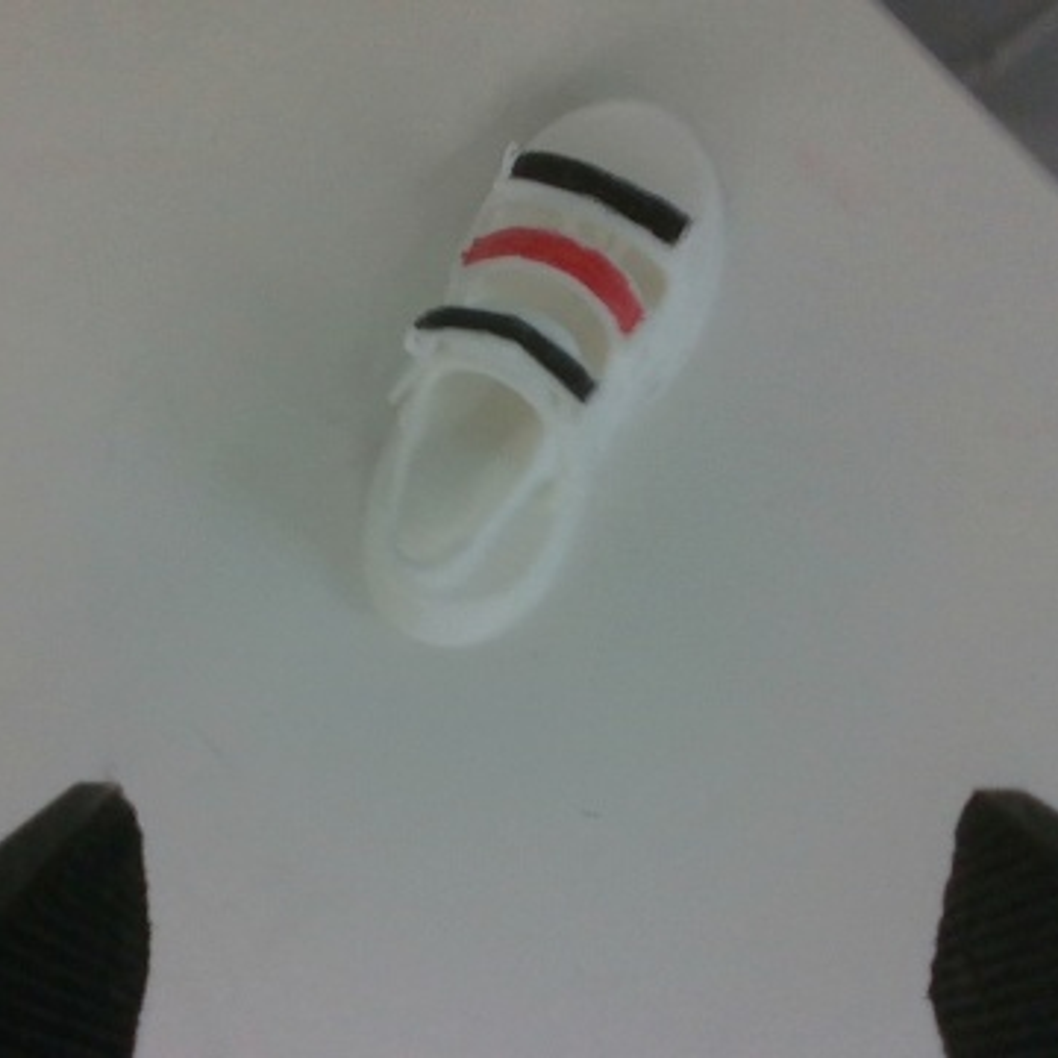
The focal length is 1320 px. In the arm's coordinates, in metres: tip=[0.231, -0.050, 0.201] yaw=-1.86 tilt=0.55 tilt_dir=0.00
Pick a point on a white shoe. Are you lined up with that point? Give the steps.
White shoe: pixel (539, 371)
Going straight down, the gripper lands at: (640, 819)
Error right in the image ~ -0.015 m
Error up in the image ~ 0.087 m
Image right, in the arm's axes = (cos(yaw), sin(yaw)) = (cos(-1.86), sin(-1.86)) = (-0.285, -0.958)
Image up, in the arm's axes = (-sin(yaw), cos(yaw)) = (0.958, -0.285)
Move = error right * image right + error up * image up = -0.015 * (-0.285, -0.958) + 0.087 * (0.958, -0.285) = (0.088, -0.010) m
Target = tip + move = (0.231, -0.050) + (0.088, -0.010) = (0.319, -0.060) m
Distance to move = sqrt(0.088**2 + (-0.010)**2) = 0.089 m
Lined up (within 0.02 m)? 0.089 >= 0.02, so no
